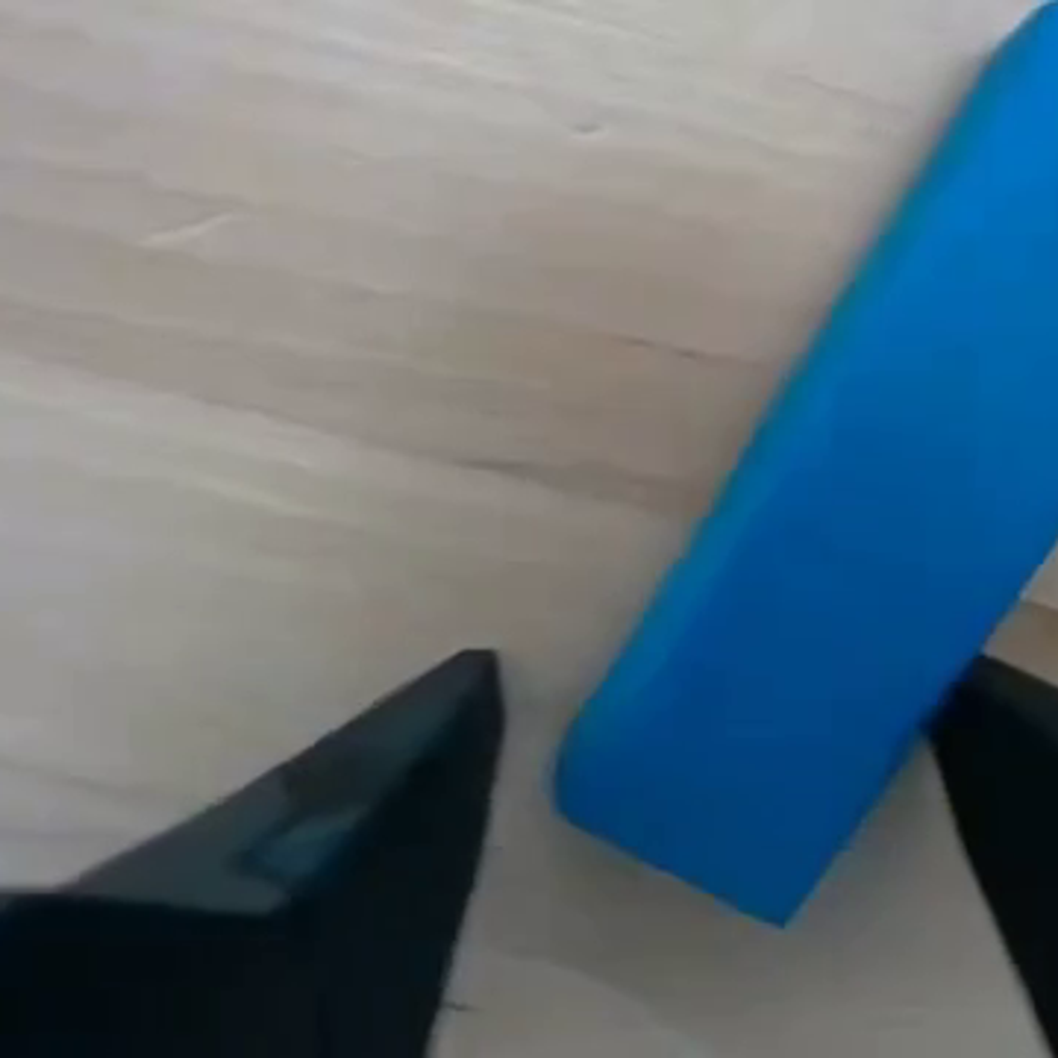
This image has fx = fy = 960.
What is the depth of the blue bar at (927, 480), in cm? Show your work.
Real size ≈ 3.1 cm
Edges: (785, 383), (1042, 559)
Size in the image = √((1042 - 785)² + (559 - 383)²) = 311 px
Depth = focal length · real size / size in the image = 960 · 3.1 / 311 = 9.6 cm
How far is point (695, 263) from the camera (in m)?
0.095
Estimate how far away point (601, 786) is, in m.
0.098
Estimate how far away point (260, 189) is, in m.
0.090
